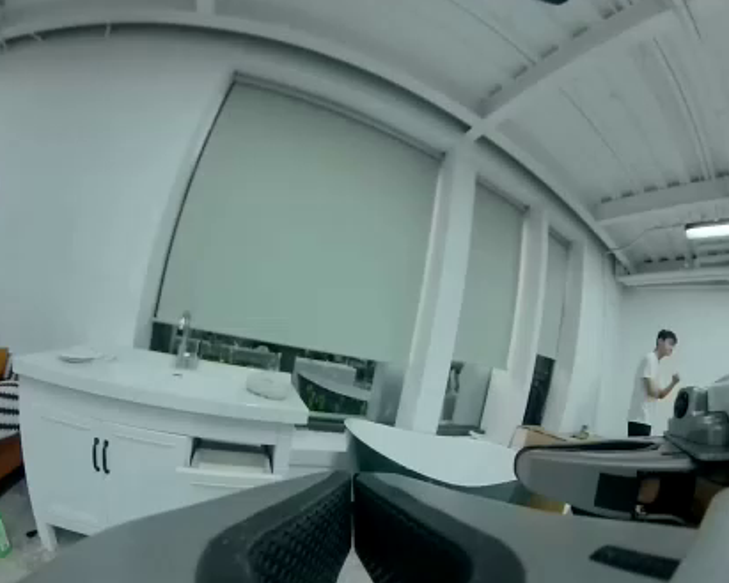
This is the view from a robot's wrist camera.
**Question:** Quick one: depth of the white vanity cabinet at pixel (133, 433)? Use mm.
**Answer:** The white vanity cabinet at pixel (133, 433) sits about 573 millimeters away.

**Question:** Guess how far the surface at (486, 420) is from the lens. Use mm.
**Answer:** It's roughly 2135 millimeters from the lens.

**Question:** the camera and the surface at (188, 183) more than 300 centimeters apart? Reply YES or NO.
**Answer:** NO

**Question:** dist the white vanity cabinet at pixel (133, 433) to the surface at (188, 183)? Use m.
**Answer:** Just about 1.273 meters.

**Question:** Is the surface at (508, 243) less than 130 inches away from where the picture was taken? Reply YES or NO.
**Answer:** YES

